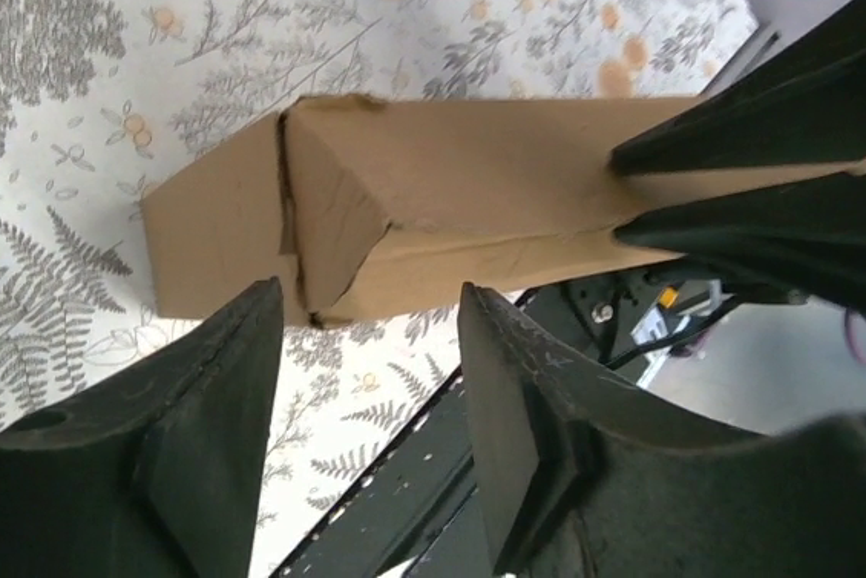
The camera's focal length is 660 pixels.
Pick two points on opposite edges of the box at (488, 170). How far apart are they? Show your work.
Actual span ≈ 5.9 cm
Edges: (477, 102), (507, 288)
Span in pixels = √((507 − 477)² + (288 − 102)²) = 188 px
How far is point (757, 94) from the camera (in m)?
0.17
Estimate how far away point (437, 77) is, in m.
0.44
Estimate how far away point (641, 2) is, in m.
0.56
